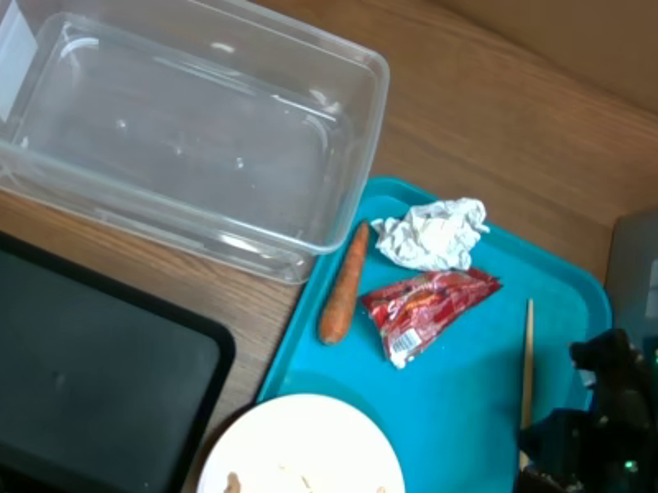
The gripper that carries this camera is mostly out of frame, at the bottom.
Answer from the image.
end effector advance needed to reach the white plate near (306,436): 30 centimeters
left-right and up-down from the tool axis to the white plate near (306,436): right: 4 centimeters, down: 25 centimeters
